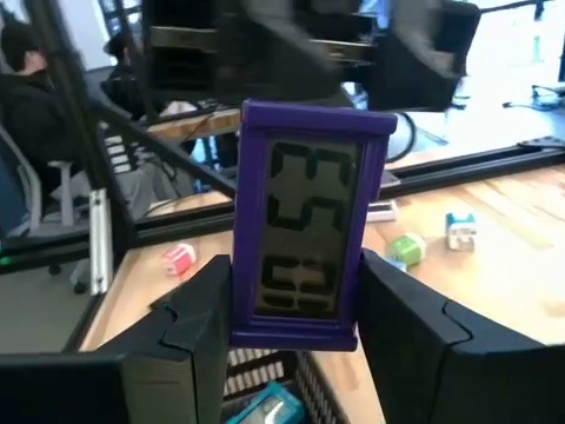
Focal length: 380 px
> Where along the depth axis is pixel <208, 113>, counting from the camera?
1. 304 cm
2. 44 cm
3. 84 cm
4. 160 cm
4. 160 cm
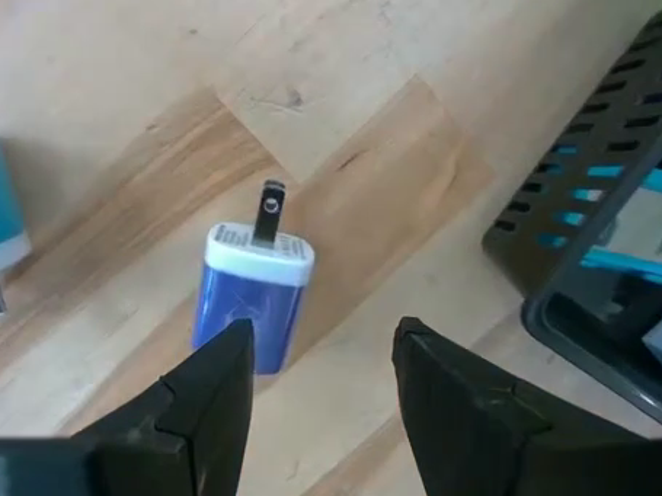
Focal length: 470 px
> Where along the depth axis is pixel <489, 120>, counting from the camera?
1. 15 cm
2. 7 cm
1. 15 cm
